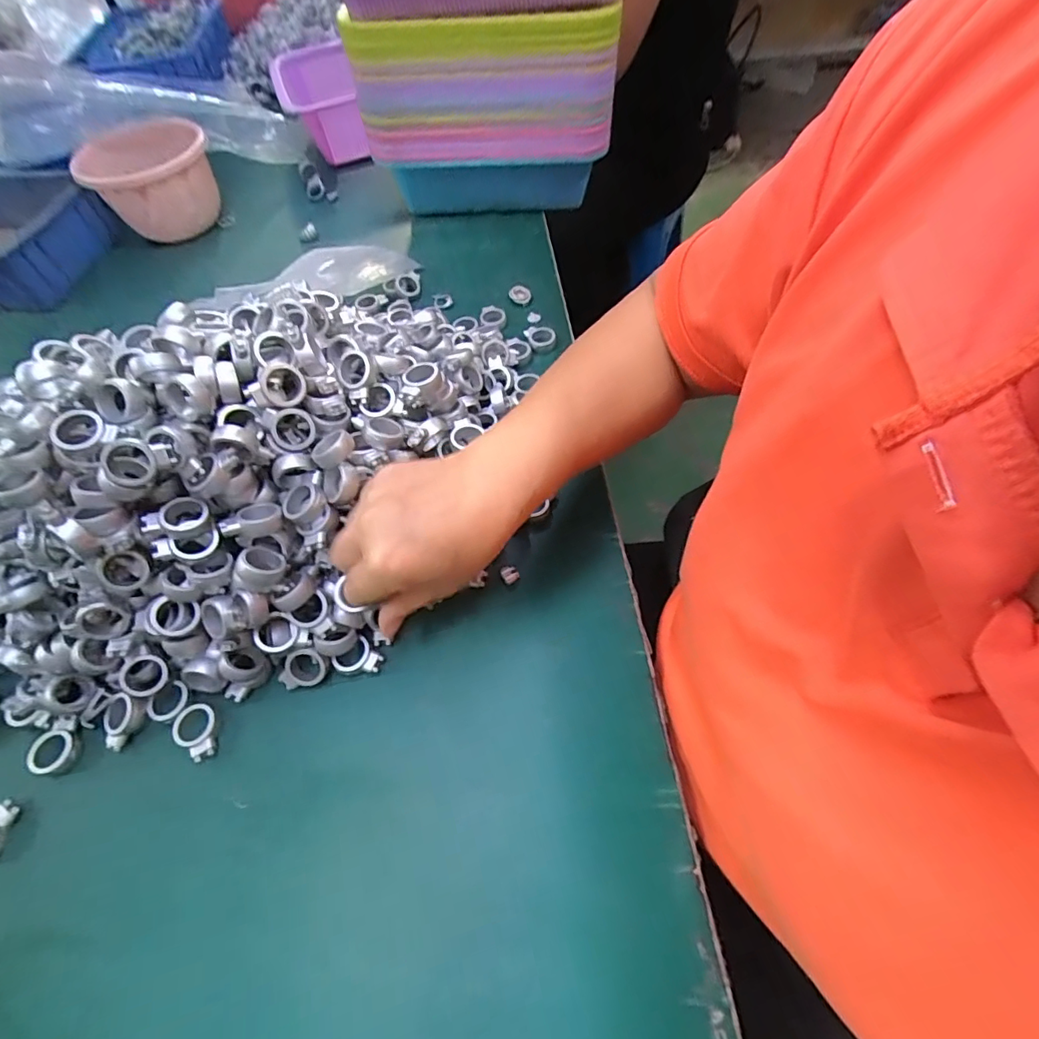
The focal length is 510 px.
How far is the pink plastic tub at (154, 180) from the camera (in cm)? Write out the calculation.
Edge pixels: (74, 180), (216, 180)
True span ≈ 17.9 cm
Apparent span = 216 - 74 = 142 px
Depth = focal length · true span / apparent span = 510 · 17.9 / 142 = 64.3 cm
